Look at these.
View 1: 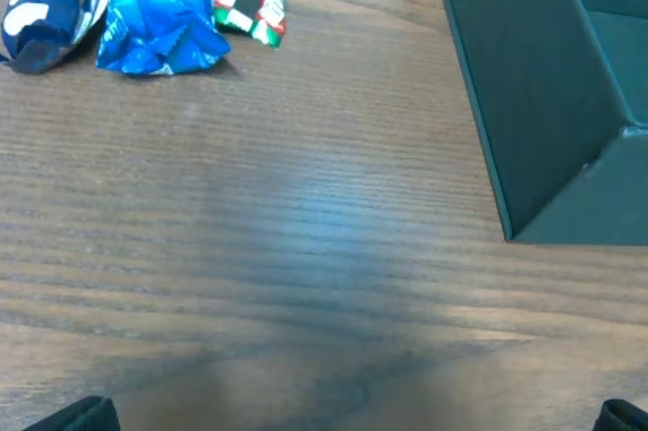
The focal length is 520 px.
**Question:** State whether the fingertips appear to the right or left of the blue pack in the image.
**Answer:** right

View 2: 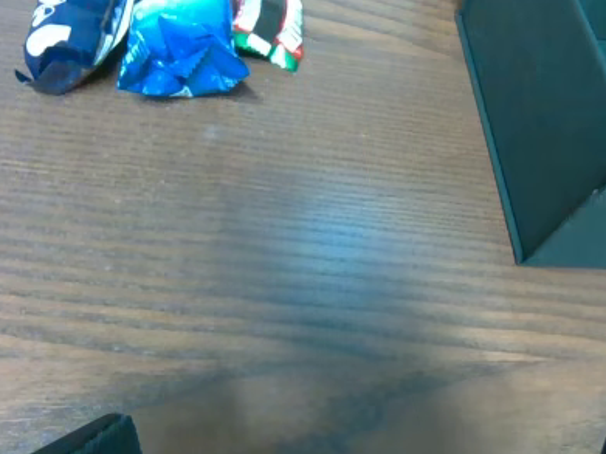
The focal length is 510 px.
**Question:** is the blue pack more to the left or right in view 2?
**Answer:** left

